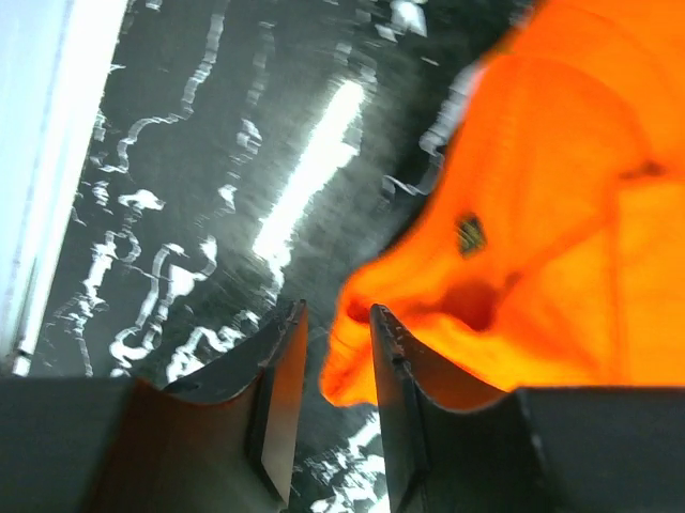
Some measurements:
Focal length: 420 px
Input: I'm checking: the spot at pixel (447, 453) further than 1 inch from the camera?
Output: Yes.
Input: Tell me how far into the scene the spot at pixel (351, 252) sits, measured from the camera.
Output: 8.2 inches, roughly.
Input: Give the 3D distance separating the spot at pixel (487, 170) and the spot at pixel (248, 200).
Output: 4.4 inches
Input: In the actual world, the spot at pixel (351, 252) is how far from the spot at pixel (240, 394)?
Output: That's roughly 5.8 inches.
Input: Which sits closer to the camera, the spot at pixel (240, 394) or the spot at pixel (70, 325), in this frame?
Output: The spot at pixel (240, 394) is nearer the lens.
Input: How far off is the spot at pixel (487, 170) from whoever took this picture?
Output: Close to 6.8 inches.
